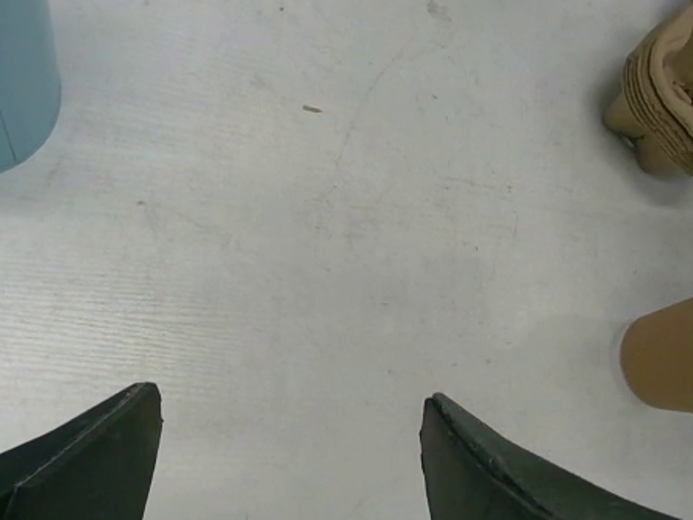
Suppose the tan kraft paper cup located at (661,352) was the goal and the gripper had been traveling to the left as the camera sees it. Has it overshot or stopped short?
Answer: overshot
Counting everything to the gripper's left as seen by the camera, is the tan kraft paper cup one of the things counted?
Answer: no
